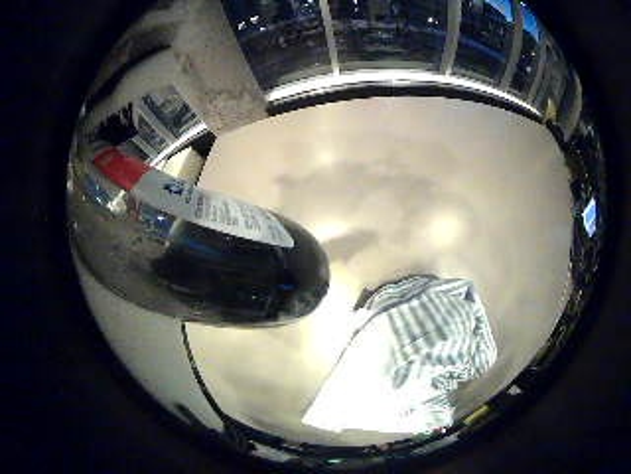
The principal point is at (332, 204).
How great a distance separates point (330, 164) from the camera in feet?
0.91

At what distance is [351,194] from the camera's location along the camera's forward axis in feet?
0.81

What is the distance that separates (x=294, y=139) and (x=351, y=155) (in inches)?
5.60

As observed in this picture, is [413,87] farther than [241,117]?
Yes

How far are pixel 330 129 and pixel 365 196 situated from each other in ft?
0.59

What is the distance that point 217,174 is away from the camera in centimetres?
32.0

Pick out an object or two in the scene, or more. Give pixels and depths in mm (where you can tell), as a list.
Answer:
- cloth (420, 350)
- pale bench (415, 188): 237 mm
- spray bottle (211, 253)

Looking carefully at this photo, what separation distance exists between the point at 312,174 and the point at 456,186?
0.898 ft

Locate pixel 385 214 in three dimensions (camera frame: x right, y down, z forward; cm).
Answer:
(7.8, 2.4, 22.8)

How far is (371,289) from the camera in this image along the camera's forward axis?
185 mm

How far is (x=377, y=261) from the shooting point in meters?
0.20

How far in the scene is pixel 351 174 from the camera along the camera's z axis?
0.26 meters

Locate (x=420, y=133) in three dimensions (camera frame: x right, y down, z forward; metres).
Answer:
(0.188, -0.145, 0.284)

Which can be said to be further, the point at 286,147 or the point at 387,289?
the point at 286,147

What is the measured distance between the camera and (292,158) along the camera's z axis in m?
0.30

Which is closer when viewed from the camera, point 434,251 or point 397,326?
point 397,326

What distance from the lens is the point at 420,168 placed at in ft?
0.82

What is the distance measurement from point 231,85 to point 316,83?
29.09 inches
